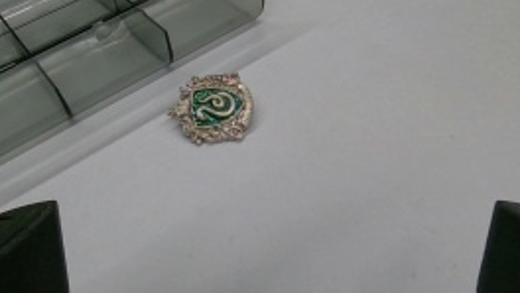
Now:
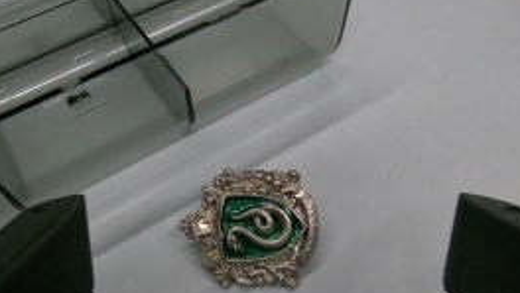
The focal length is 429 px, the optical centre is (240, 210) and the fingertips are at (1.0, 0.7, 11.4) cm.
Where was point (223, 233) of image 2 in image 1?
[194, 111]
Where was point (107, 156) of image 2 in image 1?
[120, 81]
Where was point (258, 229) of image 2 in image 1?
[215, 107]
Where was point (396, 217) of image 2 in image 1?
[305, 99]
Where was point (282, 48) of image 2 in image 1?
[227, 14]
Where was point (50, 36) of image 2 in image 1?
[73, 22]
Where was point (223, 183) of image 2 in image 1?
[192, 83]
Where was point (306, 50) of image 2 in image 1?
[242, 13]
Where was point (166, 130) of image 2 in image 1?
[155, 65]
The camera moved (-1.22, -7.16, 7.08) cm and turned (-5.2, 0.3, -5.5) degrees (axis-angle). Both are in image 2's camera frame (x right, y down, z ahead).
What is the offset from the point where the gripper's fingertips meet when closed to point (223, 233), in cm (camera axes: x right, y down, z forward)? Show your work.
In image 1: (194, 111)
Lens distortion: small
With the camera's turn undone = (194, 111) rotated by (5.2, -0.3, 5.5) degrees = (202, 65)
Parallax in y = 65 - 233 = -168 px
Pixels from centre = 65 - 210 = -145 px
Depth = (focal length * move down - pixels from centre * move ahead) / parallax = (429 * (-7.16) - (-145) * 7.08) / (-168) = (-3071.64 - (-1026.6)) / (-168) = -2045.04 / (-168) = 12.2 cm
Right of the camera = (x - centre x) * depth / focal length = (223 - 240) * 12.2 / 429 = -0.5 cm
Down from the camera = (y - centre y) * depth / focal length = (233 - 210) * 12.2 / 429 = 0.7 cm
From the fingertips = (right, down, depth) - fingertips = (-0.5, 0.7, 12.2) - (1.0, 0.7, 11.4) = (-1.5, 0.0, 0.8) cm
Is that point where the fingertips would close? maybe
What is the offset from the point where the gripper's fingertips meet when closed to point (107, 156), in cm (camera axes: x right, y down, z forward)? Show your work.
In image 1: (120, 81)
Lens distortion: small
With the camera's turn undone = (120, 81) rotated by (5.2, -0.3, 5.5) degrees = (129, 25)
Parallax in y = 25 - 156 = -131 px
Pixels from centre = 25 - 210 = -185 px
Depth = (focal length * move down - pixels from centre * move ahead) / parallax = (429 * (-7.16) - (-185) * 7.08) / (-131) = (-3071.64 - (-1309.8)) / (-131) = -1761.84 / (-131) = 13.4 cm
Right of the camera = (x - centre x) * depth / focal length = (107 - 240) * 13.4 / 429 = -4.2 cm
Down from the camera = (y - centre y) * depth / focal length = (156 - 210) * 13.4 / 429 = -1.7 cm
From the fingertips = (right, down, depth) - fingertips = (-4.2, -1.7, 13.4) - (1.0, 0.7, 11.4) = (-5.2, -2.4, 2.0) cm
Is that point where the fingertips would close? no
